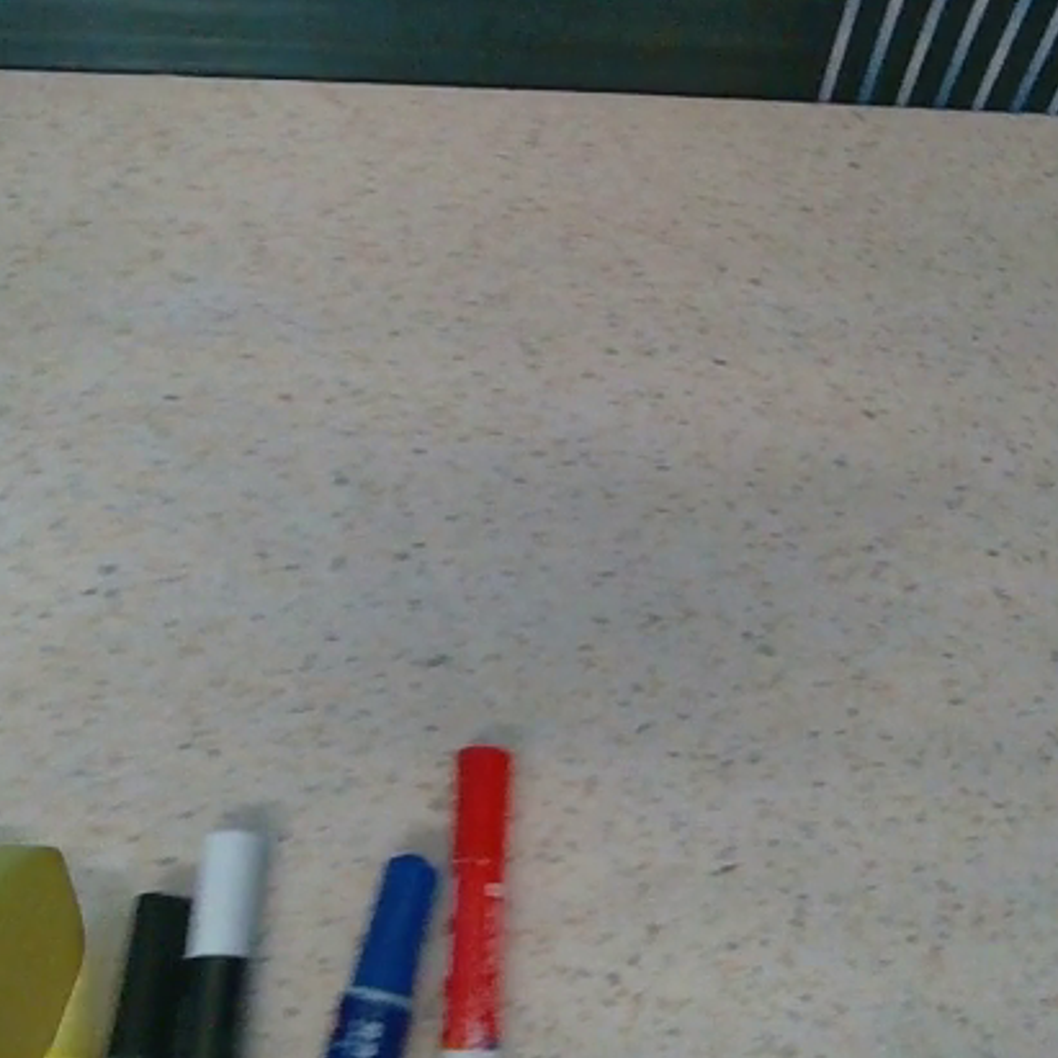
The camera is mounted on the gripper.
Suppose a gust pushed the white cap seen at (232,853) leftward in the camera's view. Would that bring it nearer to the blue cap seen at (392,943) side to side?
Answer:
No.
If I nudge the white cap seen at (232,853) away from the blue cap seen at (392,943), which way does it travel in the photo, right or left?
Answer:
Left.
